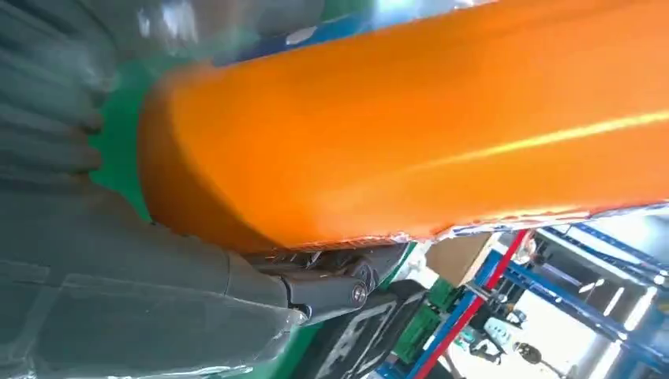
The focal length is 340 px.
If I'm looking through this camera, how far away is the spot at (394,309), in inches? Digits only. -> 29.3
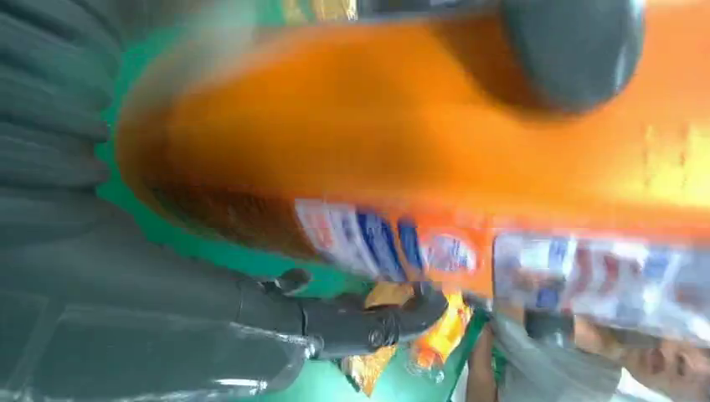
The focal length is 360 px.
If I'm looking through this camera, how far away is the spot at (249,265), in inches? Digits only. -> 11.7
